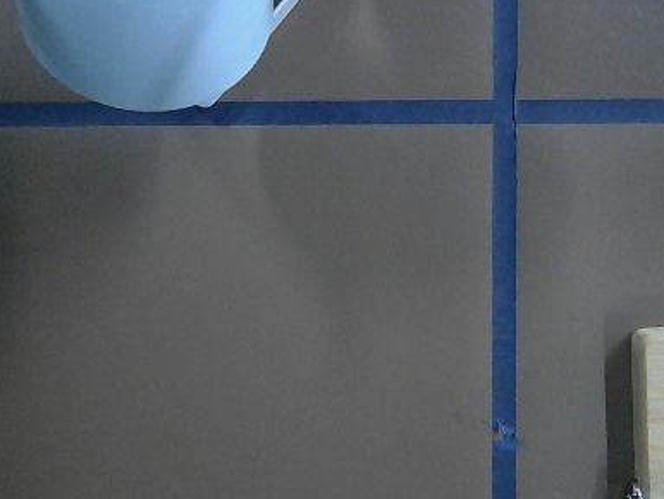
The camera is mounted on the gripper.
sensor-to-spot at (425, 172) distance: 12.9 inches
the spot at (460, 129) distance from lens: 12.8 inches
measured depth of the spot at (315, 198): 13.1 inches
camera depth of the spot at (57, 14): 8.3 inches
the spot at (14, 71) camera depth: 13.4 inches
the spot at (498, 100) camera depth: 12.7 inches
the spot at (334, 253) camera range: 13.1 inches
